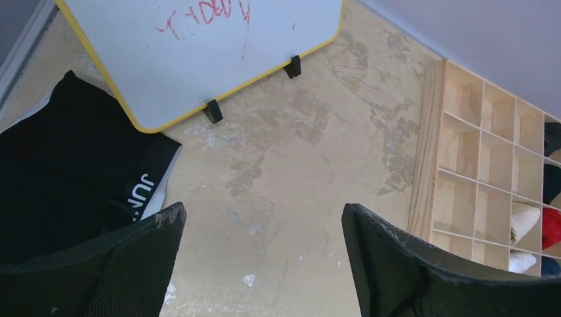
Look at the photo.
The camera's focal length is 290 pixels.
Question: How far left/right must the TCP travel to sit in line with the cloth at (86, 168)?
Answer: left by 21.2 centimeters

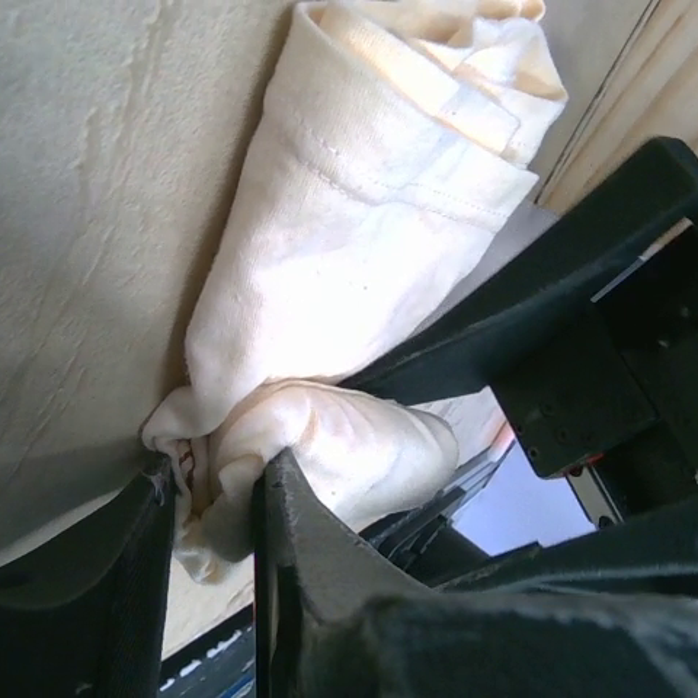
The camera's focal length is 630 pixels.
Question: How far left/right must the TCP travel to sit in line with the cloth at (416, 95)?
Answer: right by 3.6 centimeters

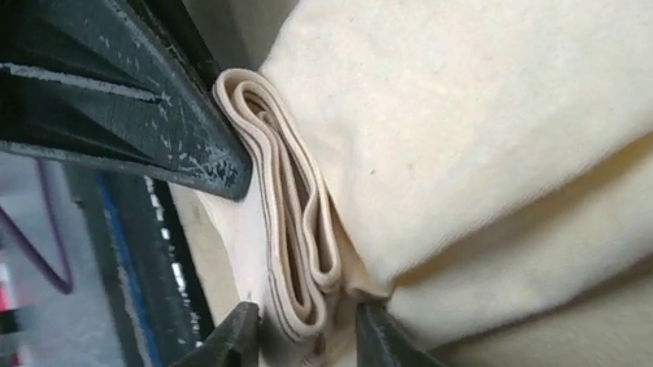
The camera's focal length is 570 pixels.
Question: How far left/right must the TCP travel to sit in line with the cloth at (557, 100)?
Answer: right by 4.1 centimeters

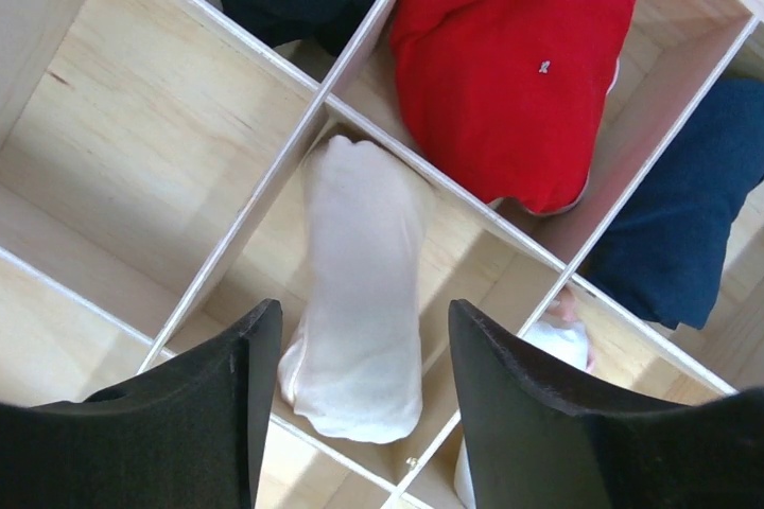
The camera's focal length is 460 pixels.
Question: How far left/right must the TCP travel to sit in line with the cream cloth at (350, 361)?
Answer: left by 0.6 centimeters

